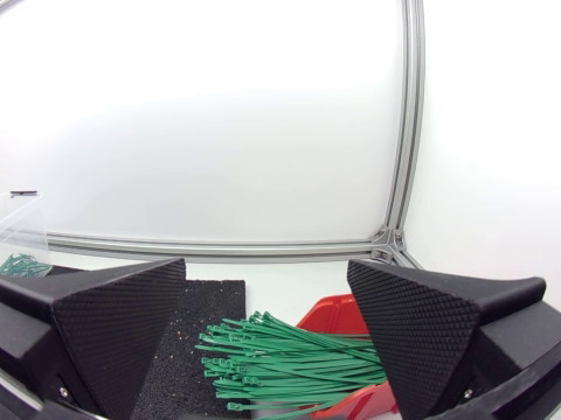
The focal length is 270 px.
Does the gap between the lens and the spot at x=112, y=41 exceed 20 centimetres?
Yep

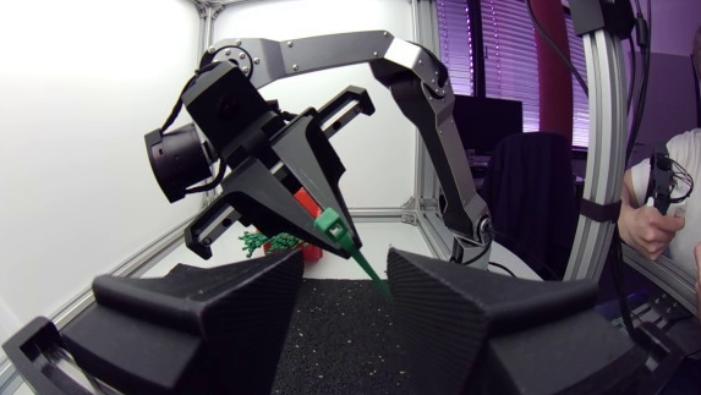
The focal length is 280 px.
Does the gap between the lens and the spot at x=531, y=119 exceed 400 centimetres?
Nope

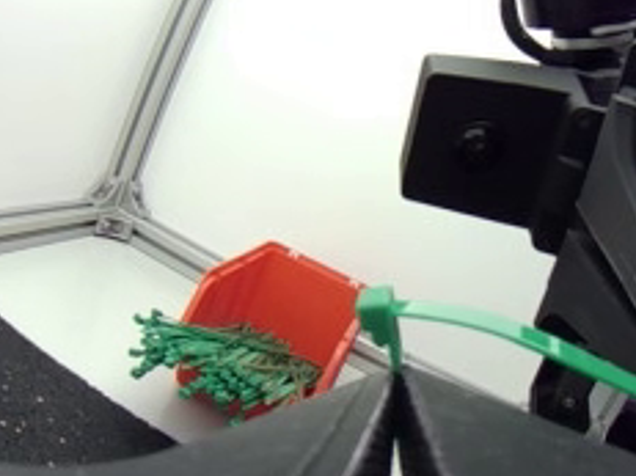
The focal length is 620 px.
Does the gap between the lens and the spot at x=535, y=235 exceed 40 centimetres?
Nope

